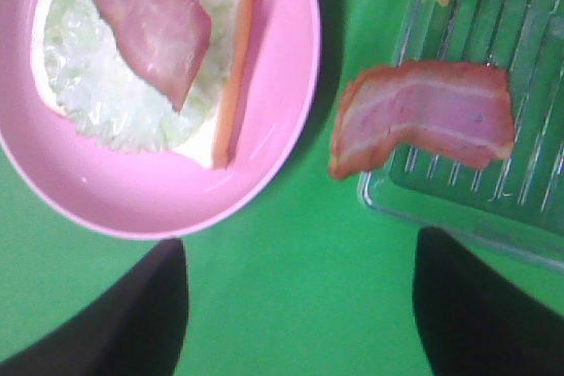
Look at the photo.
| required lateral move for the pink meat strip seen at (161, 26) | left |
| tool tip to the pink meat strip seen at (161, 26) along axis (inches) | 5.4 |
